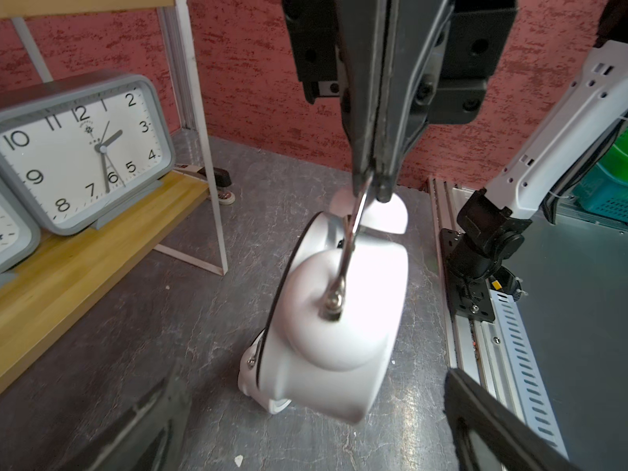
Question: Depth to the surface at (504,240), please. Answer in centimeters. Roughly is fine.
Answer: 39cm

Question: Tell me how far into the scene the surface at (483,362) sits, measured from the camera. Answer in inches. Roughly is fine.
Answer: 15in

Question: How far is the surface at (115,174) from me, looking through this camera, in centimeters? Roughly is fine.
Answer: 27cm

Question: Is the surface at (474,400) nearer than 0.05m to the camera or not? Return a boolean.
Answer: false

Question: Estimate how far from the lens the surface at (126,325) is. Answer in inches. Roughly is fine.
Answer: 14in

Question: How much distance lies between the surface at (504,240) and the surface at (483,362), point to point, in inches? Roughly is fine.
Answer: 7in

